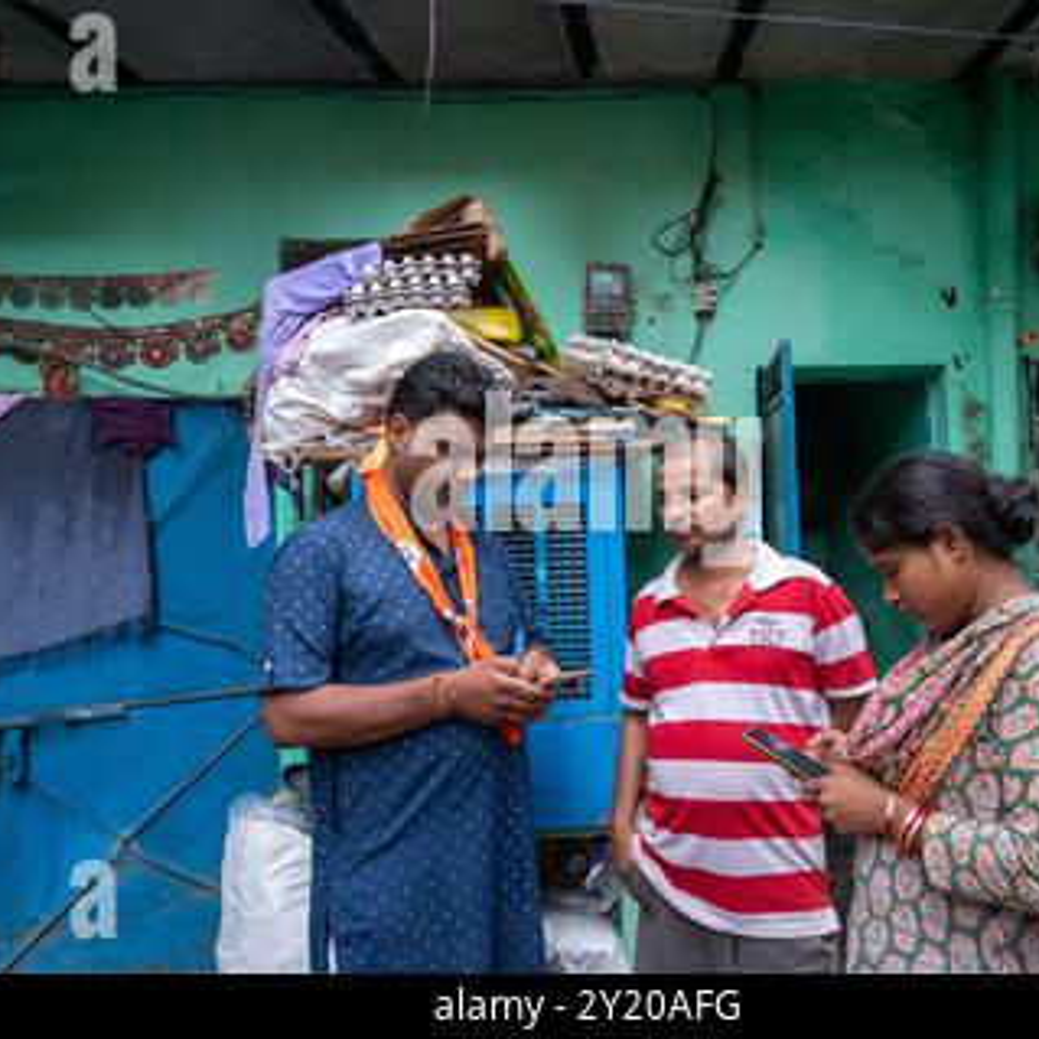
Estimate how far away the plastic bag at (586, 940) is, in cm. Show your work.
Edges: (544, 940), (621, 940)
True size ≈ 21.4 cm
Size in pixels = 621 - 544 = 77 px
Focal length ≈ 1050 px
Distance from the camera = focal length · true size / size in pixels = 1050 · 21.4 / 77 = 291.8 cm
